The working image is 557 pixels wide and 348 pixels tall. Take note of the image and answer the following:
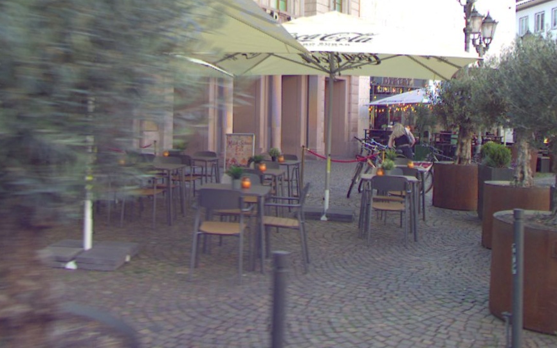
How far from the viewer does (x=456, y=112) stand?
1120cm

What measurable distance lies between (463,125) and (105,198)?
21.0 ft

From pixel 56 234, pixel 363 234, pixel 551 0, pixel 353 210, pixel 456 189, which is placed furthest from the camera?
pixel 551 0

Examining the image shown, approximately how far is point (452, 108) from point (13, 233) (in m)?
7.62

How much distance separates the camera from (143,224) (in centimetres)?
851

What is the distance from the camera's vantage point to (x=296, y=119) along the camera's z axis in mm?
23892

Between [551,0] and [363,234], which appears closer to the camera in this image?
[363,234]

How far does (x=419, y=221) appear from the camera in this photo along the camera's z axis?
9.57 meters

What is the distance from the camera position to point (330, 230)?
28.1 ft

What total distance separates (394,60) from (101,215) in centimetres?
553

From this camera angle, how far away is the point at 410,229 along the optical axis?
9.02 m

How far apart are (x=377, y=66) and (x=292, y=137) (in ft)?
41.7

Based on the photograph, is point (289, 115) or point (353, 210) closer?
point (353, 210)

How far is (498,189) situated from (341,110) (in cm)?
1915

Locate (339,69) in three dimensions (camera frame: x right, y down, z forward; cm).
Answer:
(94, -156, 981)

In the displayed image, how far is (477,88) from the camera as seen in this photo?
26.2 ft

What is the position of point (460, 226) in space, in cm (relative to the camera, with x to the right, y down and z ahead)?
(257, 70, 926)

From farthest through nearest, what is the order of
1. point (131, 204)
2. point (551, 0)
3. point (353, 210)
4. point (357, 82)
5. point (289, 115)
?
point (551, 0), point (357, 82), point (289, 115), point (353, 210), point (131, 204)

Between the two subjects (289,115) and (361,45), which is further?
(289,115)

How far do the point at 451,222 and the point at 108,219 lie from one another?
4942 mm

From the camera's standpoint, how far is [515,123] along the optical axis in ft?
16.9

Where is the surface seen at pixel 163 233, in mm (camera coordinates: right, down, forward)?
(-1431, 714, 7970)

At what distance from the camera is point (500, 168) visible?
946cm
